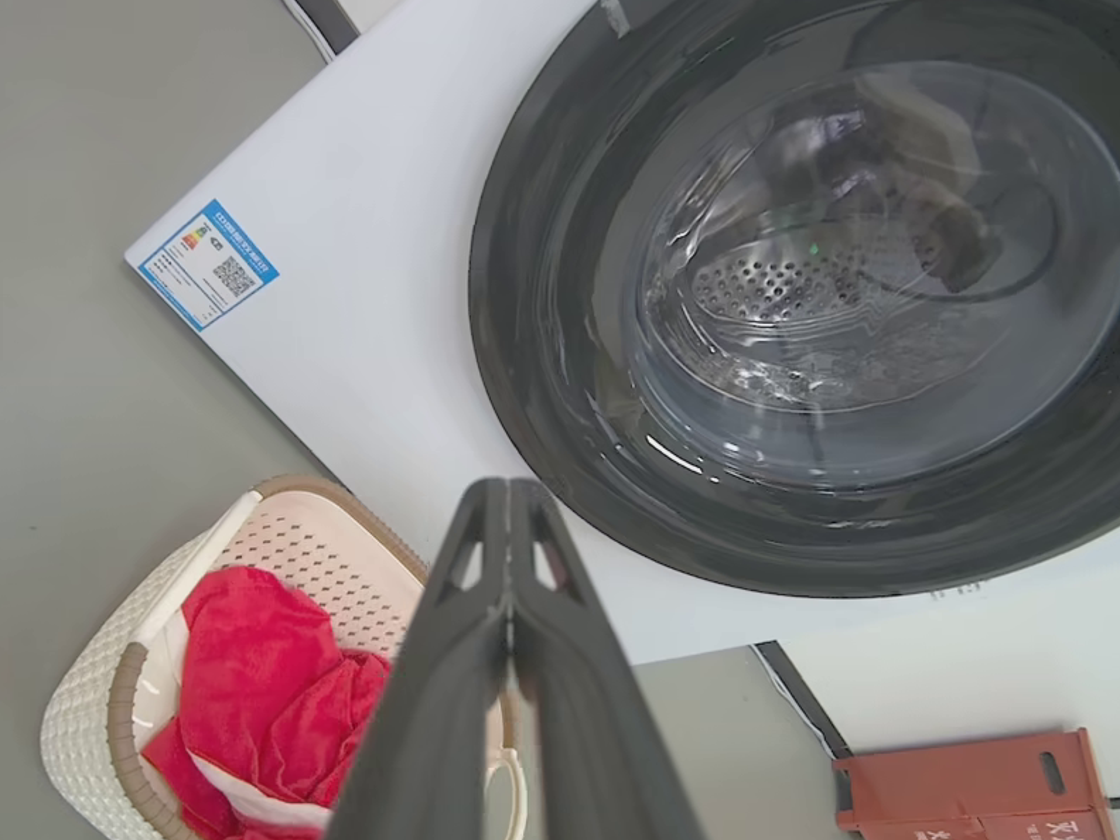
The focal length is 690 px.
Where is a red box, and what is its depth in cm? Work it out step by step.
Position in the image: (980, 815)
Edges: (862, 837), (1107, 809)
Size in pixels = sqrt((1107 - 862)^2 + (837 - 809)^2) = 247 px
True size: about 44.1 cm
Depth = focal length * true size / size in pixels = 690 * 44.1 / 247 = 123.2 cm
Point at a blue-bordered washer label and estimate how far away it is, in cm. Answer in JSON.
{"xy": [208, 270], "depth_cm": 52.6}
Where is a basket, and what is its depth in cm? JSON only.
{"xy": [296, 532], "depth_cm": 50.4}
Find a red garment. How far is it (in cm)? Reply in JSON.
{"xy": [276, 690], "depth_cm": 50.2}
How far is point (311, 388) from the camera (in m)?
0.577
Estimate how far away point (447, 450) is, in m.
0.582
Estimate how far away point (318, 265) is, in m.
0.499
